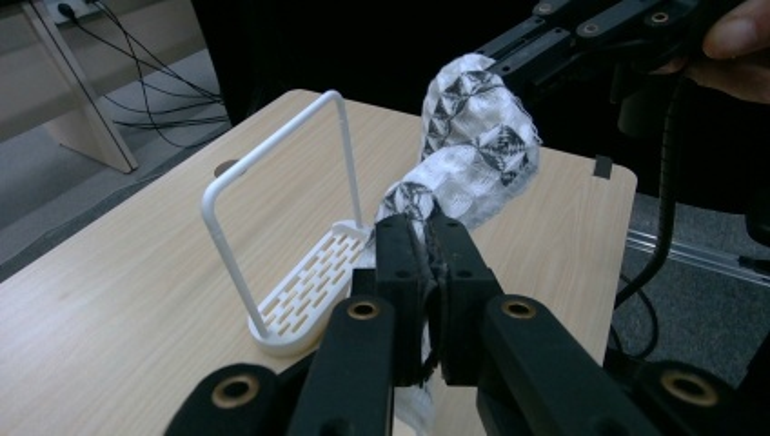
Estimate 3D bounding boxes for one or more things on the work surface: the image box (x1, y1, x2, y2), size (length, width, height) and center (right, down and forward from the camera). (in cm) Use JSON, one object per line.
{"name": "white towel rack", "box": [202, 91, 370, 356], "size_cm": [21.7, 18.1, 4.6], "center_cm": [-7.9, 2.6, 43.4]}

